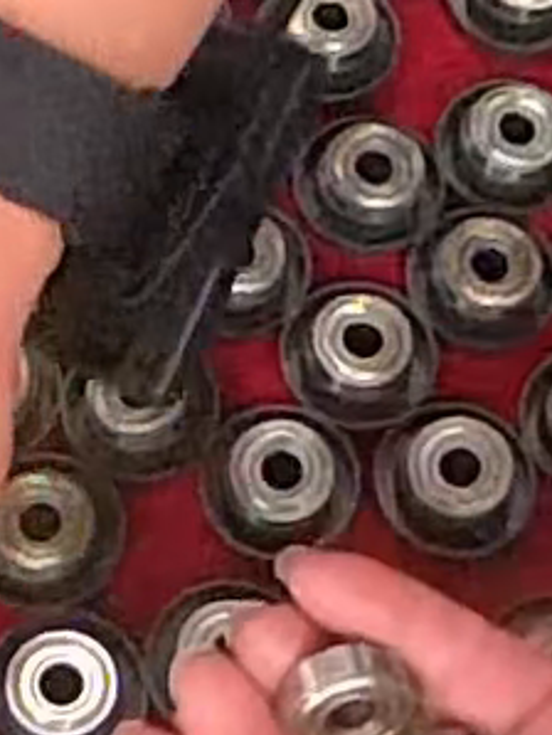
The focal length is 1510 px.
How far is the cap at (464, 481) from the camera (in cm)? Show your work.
Edges: (373, 478), (534, 478)
True size ≈ 3.4 cm
Size in pixels = 534 − 373 = 161 px
Distance from the camera = focal length × true size / size in pixels = 1510 × 3.4 / 161 = 31.9 cm
